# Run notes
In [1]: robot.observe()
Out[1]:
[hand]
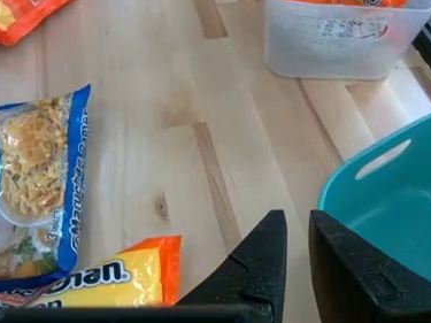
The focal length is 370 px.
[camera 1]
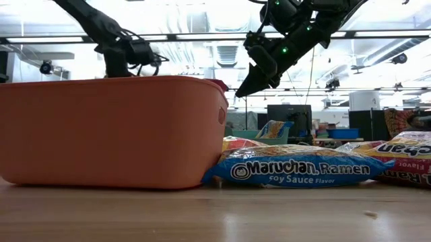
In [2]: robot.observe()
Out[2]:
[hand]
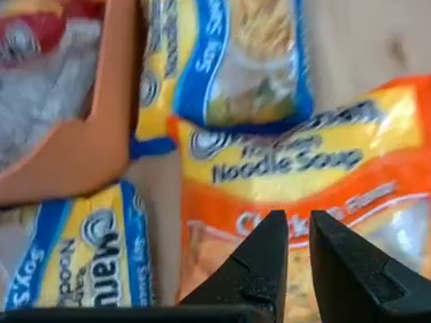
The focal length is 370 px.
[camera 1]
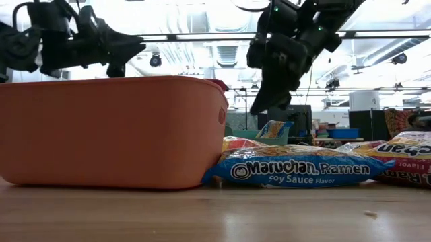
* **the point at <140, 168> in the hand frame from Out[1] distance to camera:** 0.286m.
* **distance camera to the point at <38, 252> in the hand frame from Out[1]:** 0.228m.
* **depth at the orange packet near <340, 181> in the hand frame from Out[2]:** 0.152m.
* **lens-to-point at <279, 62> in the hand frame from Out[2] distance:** 0.199m.
